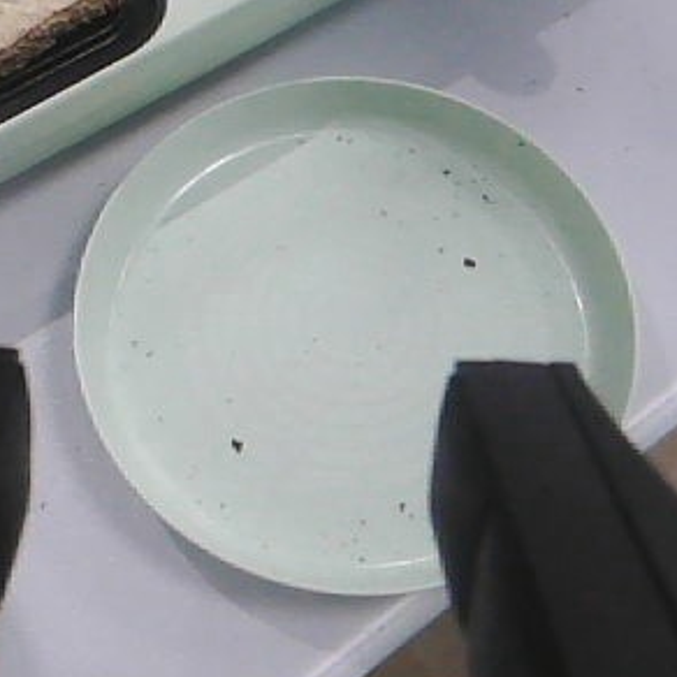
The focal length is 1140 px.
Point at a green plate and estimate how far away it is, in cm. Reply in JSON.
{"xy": [335, 237], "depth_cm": 41.4}
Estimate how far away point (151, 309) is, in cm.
39.9
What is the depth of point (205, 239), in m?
0.414
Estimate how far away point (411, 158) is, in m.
0.430
